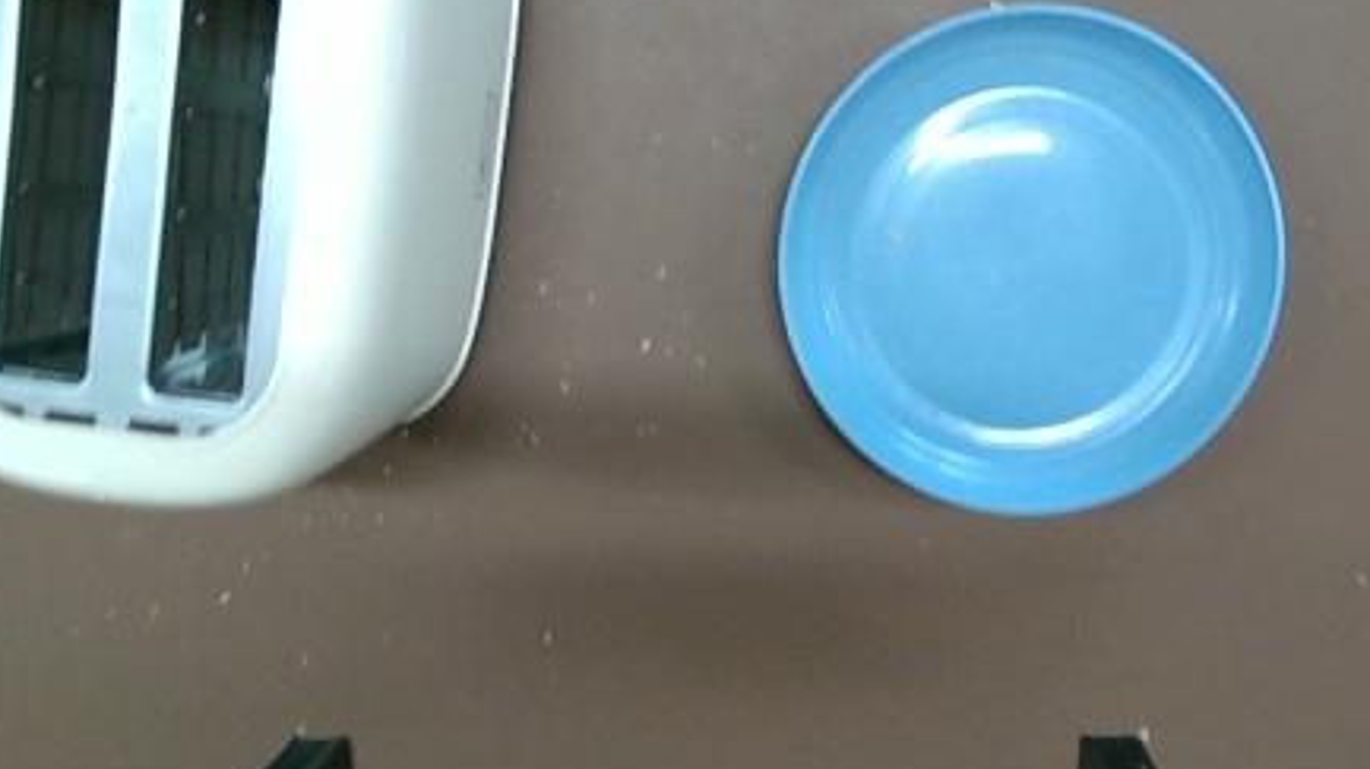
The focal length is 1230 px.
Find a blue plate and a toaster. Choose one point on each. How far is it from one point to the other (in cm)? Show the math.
Blue plate: pixel (1036, 235), depth: about 49.4 cm
Toaster: pixel (178, 166), depth: about 33.3 cm
Difference across the image: about 26.5 cm
Depth difference = 49.4 - 33.3 = 16.1 cm
Total distance = sqrt(difference across the image^2 + depth difference^2) = sqrt(26.5^2 + 16.1^2) = 31.0 cm
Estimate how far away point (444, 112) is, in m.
0.376
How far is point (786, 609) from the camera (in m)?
0.511
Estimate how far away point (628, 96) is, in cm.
48.5
